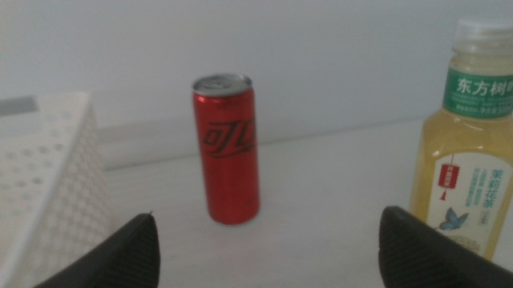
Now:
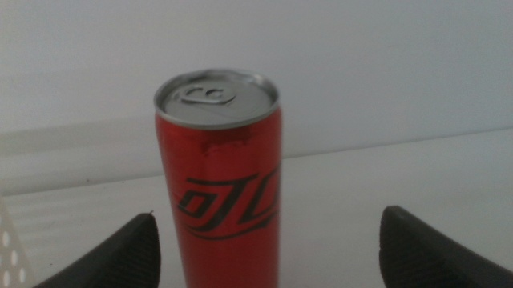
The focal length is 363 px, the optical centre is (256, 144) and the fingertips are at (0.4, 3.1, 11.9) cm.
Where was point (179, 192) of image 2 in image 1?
[204, 134]
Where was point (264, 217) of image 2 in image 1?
[247, 146]
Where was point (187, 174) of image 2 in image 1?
[208, 121]
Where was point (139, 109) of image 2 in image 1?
[178, 112]
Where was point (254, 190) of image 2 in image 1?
[241, 129]
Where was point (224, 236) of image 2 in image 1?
[227, 154]
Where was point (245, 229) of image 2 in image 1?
[237, 150]
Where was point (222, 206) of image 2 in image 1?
[225, 137]
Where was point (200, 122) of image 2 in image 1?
[215, 93]
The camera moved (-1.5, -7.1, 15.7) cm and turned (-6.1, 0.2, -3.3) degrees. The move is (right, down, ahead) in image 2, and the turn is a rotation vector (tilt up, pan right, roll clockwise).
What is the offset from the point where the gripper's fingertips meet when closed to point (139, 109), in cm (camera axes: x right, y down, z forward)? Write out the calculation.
Match in image 1: (178, 112)
Lens distortion: small
With the camera's turn undone = (178, 112) rotated by (6.1, -0.2, 3.3) degrees = (179, 68)
Shift in y = 68 - 109 = -41 px
Pixels from centre = 68 - 144 = -76 px
Depth = (focal length · move down - pixels from centre · move ahead) / shift = (363 · (-7.1) - (-76) · 15.7) / (-41) = (-2577.3 - (-1193.2)) / (-41) = -1384.1 / (-41) = 33.8 cm
Right of the camera = (x - centre x) · depth / focal length = (139 - 256) · 33.8 / 363 = -10.9 cm
Down from the camera = (y - centre y) · depth / focal length = (109 - 144) · 33.8 / 363 = -3.3 cm
Offset = (right, down, depth) - fingertips = (-10.9, -3.3, 33.8) - (0.4, 3.1, 11.9) = (-11.3, -6.4, 21.9) cm
If I closed now, would that point be between the fingertips? no
